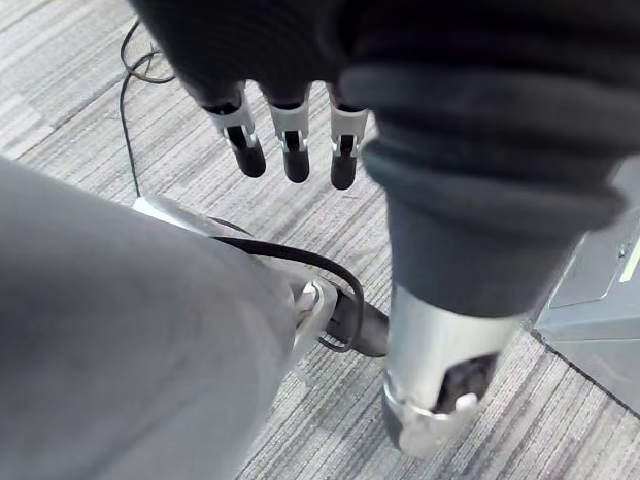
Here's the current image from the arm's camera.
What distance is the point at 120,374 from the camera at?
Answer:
around 0.080 m
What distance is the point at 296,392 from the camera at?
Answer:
around 0.445 m
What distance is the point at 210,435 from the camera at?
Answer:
around 0.106 m
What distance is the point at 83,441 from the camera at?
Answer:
around 0.071 m
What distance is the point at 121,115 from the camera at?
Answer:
around 0.571 m
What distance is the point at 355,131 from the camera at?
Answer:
around 0.159 m
